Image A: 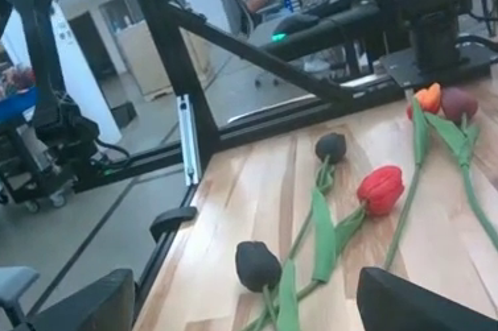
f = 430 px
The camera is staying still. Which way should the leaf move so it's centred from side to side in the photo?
Left

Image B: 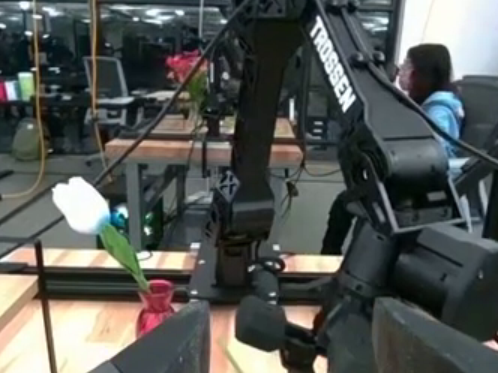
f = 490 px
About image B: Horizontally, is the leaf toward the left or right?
Left

